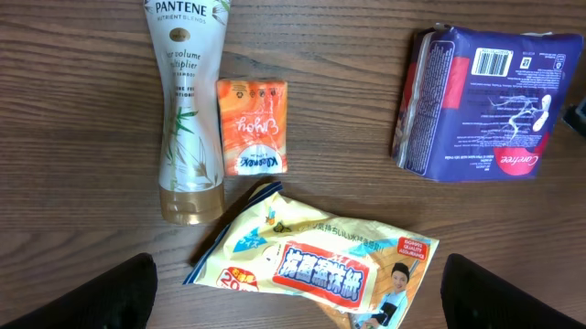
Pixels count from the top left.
Robot, is the Pantene tube at x=186, y=22 under 6.5cm from your finger tips?
A: Yes
B: No
Answer:
B: No
Robot, is the snack bag at x=291, y=250 under 9cm from your finger tips?
A: Yes
B: No
Answer:
B: No
